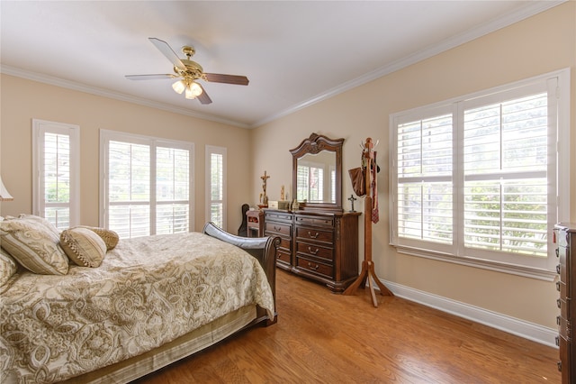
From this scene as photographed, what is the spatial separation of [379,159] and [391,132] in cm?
36

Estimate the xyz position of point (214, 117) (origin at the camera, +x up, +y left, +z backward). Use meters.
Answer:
(1.52, 1.50, -4.70)

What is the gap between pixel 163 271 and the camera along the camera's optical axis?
63.1 inches

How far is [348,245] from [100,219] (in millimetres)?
3713

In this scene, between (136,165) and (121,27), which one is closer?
(121,27)

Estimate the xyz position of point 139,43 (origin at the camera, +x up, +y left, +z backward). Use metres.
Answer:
(1.55, 1.56, -2.41)

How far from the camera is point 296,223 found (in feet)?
11.4

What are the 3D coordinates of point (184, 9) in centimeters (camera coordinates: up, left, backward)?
(155, 88, -196)

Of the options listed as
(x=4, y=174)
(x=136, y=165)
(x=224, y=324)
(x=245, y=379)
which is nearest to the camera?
(x=245, y=379)

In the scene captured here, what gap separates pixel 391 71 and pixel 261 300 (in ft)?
9.84

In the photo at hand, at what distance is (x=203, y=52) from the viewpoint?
8.47 ft

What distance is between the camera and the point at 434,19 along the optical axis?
210cm

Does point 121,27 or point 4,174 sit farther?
point 4,174

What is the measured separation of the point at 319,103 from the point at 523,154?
2581 millimetres

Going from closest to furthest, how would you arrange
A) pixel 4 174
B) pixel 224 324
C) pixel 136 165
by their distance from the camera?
1. pixel 224 324
2. pixel 4 174
3. pixel 136 165

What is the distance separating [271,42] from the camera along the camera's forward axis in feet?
7.88

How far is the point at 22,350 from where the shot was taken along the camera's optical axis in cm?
114

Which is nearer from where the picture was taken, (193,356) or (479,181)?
(193,356)

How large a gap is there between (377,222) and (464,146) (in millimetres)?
1196

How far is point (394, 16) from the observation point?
2049 mm

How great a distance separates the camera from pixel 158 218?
4000 mm

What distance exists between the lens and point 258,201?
16.8ft

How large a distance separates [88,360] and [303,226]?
2503 millimetres
